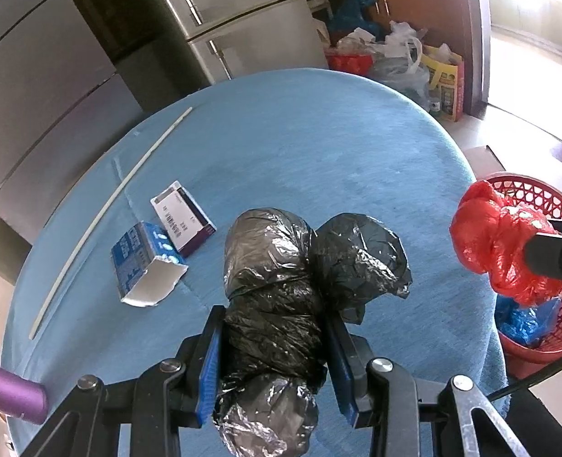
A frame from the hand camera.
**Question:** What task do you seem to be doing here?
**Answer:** I seem to be handling knotted plastic bags, perhaps sorting or clearing them from the table.

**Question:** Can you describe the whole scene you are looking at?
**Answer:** A knotted black plastic bag is near the dark gripper fingers over a blue table, with two small boxes and a long pale stick lying further to the left. On the right, a knotted red bag is by another dark gripper, near a red basket with something blue in it. Grey cabinet-like panels and a cluster of bags are in the background.

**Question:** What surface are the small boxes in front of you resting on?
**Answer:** They are resting on a speckled blue tabletop with a rounded edge.

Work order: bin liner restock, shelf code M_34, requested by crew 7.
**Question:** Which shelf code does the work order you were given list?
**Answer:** The work order lists shelf code M_34.

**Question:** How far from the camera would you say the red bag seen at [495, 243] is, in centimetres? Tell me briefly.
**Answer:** 10.4 centimeters from the camera.

